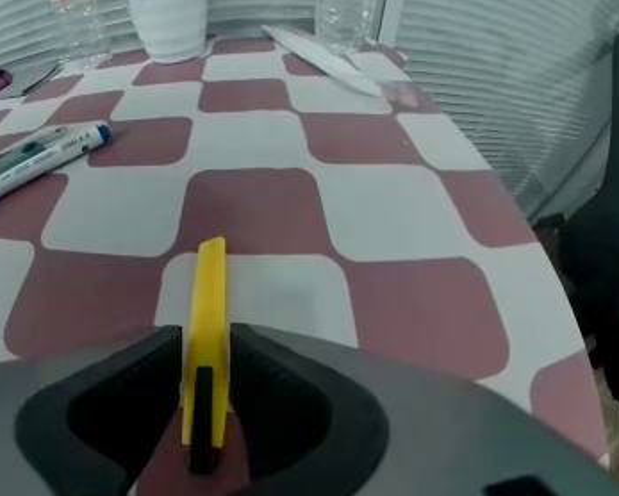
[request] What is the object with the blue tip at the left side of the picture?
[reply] A marker pen
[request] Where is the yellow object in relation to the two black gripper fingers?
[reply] Between the gripper fingers
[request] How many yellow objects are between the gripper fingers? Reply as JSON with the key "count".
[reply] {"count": 1}
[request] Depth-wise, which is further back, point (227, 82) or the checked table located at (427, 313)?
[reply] point (227, 82)
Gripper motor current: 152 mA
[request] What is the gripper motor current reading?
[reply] The gripper motor current is 152 mA.
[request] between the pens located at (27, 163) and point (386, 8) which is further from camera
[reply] point (386, 8)
